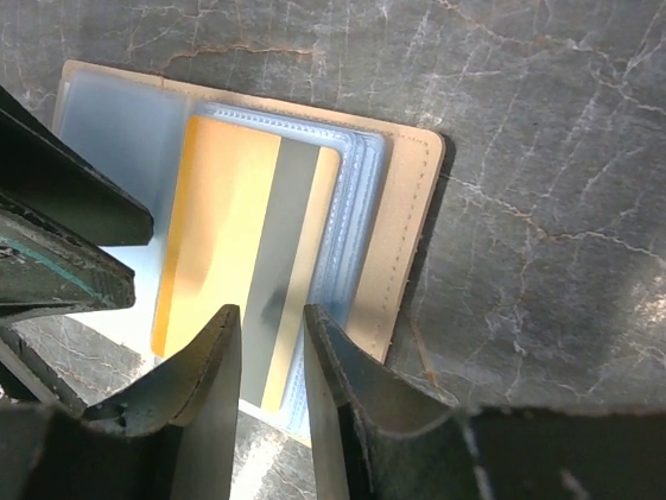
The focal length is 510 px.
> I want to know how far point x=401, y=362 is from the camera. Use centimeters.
15.3 centimeters
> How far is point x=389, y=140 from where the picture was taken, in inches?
5.8 inches
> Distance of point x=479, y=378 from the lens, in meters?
0.145 meters
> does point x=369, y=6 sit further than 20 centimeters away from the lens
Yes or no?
no
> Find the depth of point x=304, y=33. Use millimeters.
157 millimeters
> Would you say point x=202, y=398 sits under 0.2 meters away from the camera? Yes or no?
yes
